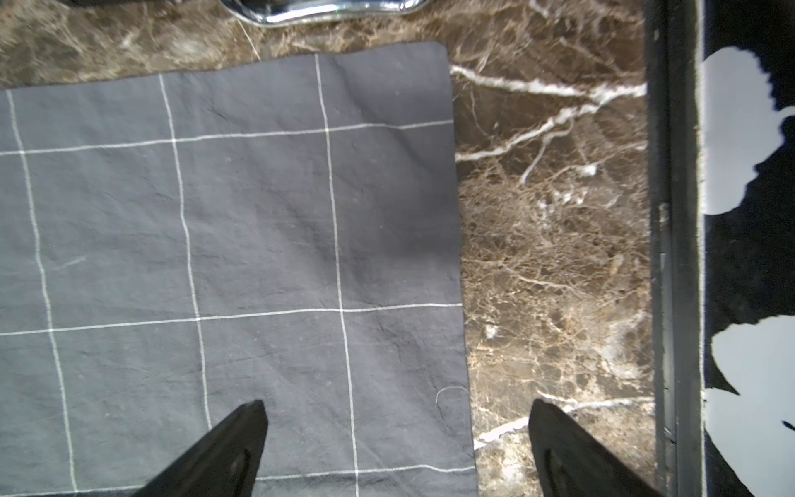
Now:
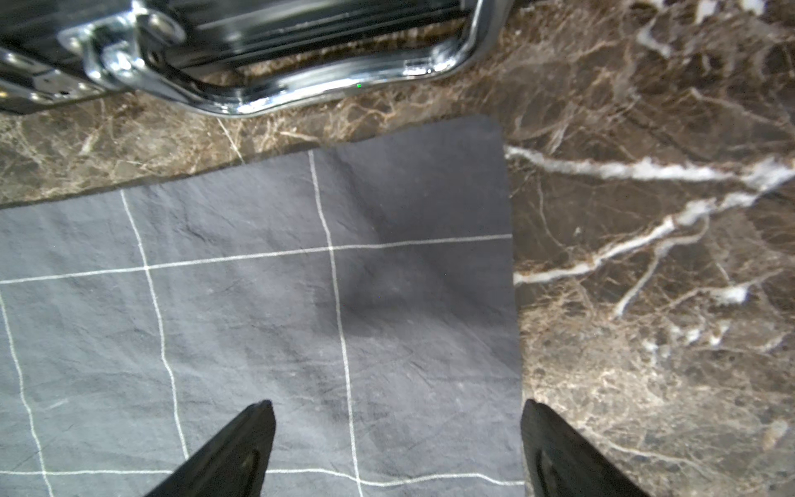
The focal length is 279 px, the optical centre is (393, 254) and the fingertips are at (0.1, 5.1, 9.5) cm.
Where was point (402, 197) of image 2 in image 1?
[380, 94]
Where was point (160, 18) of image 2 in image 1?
out of view
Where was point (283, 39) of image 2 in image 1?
out of view
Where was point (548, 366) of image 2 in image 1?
[478, 220]
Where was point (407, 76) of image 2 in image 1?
[386, 8]
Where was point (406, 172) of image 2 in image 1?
[383, 76]
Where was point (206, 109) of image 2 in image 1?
[244, 14]
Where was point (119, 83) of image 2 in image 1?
out of view
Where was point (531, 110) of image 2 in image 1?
[467, 43]
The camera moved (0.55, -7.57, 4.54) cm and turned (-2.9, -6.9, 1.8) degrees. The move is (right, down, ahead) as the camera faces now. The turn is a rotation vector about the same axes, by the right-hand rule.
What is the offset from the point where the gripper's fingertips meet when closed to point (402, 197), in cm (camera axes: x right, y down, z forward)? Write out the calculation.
Match in image 1: (380, 94)
Lens distortion: small, but non-square pixels can throw off triangulation
Depth ≈ 12.0 cm
Right of the camera ≈ 0.4 cm
Down from the camera ≈ -2.3 cm
From the fingertips = (right, down, depth) - fingertips = (0.4, -2.3, 12.0) - (0.1, 5.1, 9.5) = (0.3, -7.4, 2.5) cm
Between the fingers? no
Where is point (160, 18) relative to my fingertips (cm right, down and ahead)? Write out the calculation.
Match in image 1: out of view, so can't triangulate
Depth ≈ 7.8 cm
Right of the camera ≈ -6.6 cm
Down from the camera ≈ -6.2 cm
From the fingertips = (right, down, depth) - fingertips = (-6.6, -6.2, 7.8) - (0.1, 5.1, 9.5) = (-6.7, -11.3, -1.7) cm
Between the fingers? no
